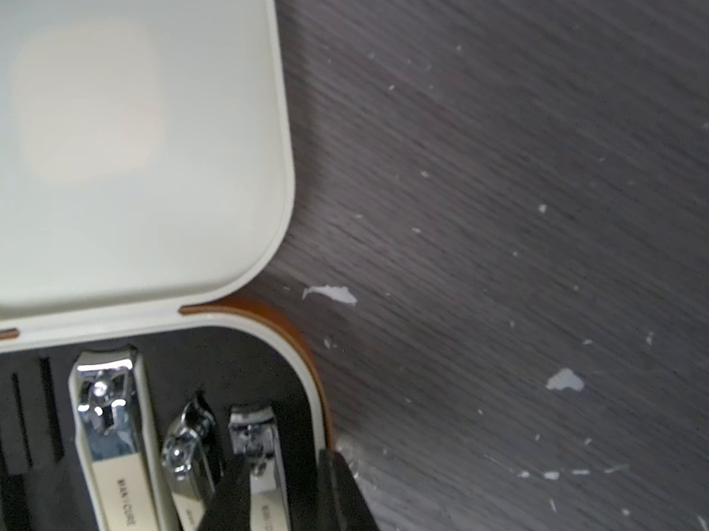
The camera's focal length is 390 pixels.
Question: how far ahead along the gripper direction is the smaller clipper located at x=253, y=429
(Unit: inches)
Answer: Approx. 0.3 in.

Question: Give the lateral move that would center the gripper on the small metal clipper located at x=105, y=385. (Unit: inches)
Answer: 2.0 in left, more or less.

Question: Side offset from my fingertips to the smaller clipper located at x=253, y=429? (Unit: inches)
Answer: From here, 0.5 in left.

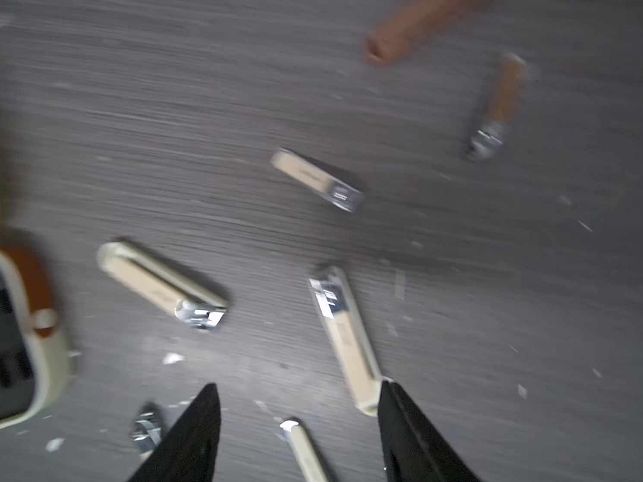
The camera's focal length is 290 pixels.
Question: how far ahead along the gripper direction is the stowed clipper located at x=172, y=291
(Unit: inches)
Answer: Approx. 3.3 in.

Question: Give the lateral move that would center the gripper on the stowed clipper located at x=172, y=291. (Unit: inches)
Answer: 3.5 in left, more or less.

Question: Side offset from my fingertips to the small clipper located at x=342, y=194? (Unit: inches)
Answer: From here, 0.7 in right.

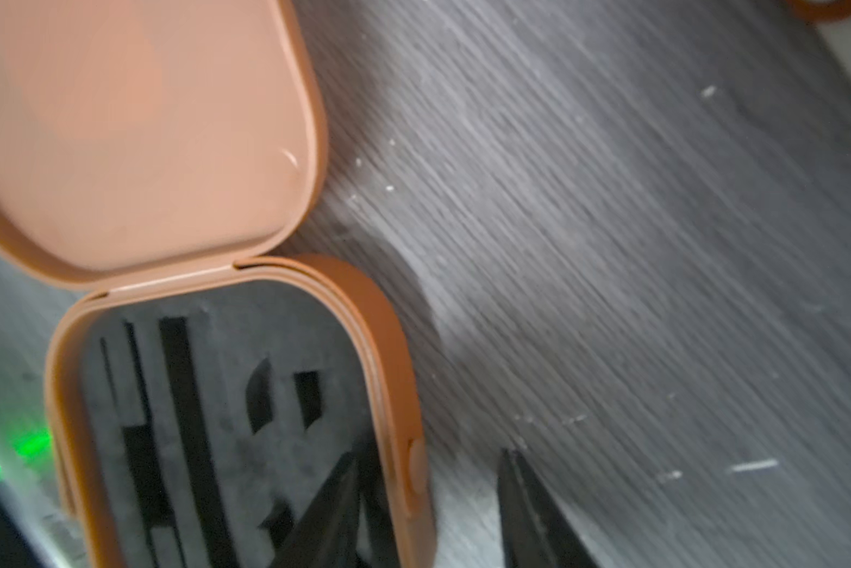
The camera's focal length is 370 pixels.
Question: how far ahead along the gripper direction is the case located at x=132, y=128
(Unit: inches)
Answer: Approx. 1.1 in.

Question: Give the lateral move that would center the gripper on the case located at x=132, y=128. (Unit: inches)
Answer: 3.0 in left, more or less.

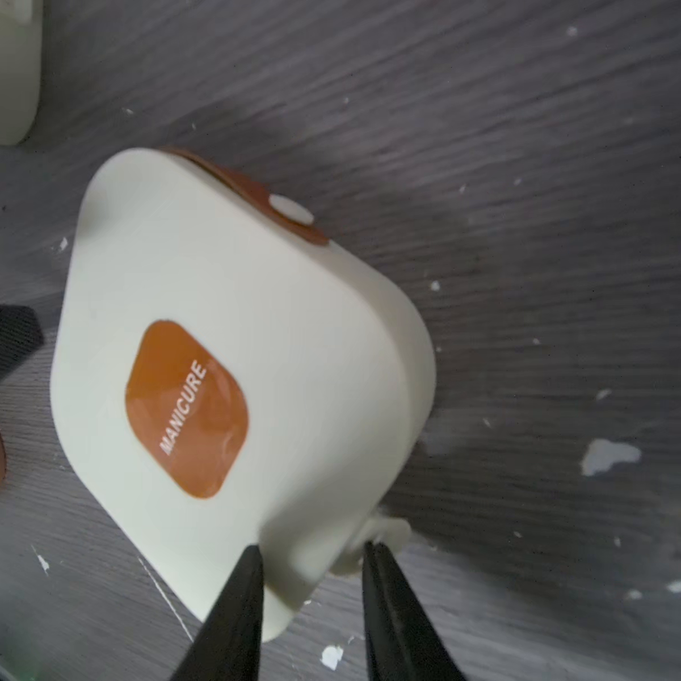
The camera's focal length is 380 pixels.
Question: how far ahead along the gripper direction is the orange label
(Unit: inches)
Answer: Approx. 0.6 in.

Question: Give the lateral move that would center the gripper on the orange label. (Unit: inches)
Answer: 1.4 in left, more or less.

